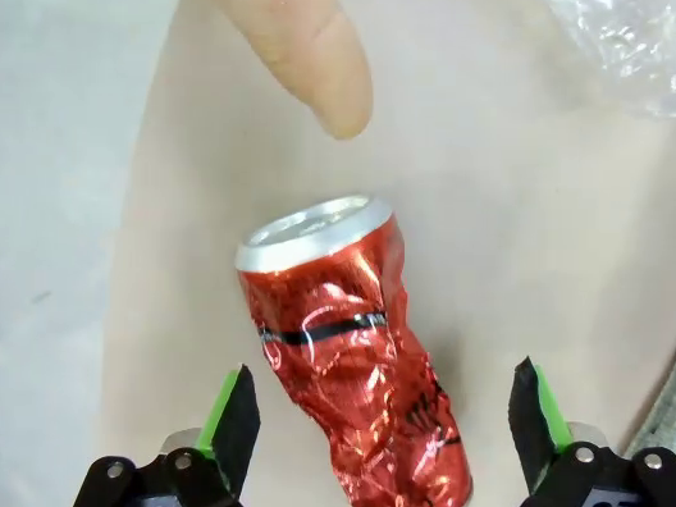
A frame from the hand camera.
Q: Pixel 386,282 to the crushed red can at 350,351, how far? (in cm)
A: 2.3
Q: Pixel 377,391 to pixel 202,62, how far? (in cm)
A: 12.7
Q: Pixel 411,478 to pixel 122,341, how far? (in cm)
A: 12.9
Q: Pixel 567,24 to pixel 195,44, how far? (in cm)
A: 14.2
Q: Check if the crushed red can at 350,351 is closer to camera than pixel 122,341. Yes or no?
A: yes
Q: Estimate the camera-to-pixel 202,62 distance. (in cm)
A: 15.3
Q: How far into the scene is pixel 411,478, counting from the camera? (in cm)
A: 14.8
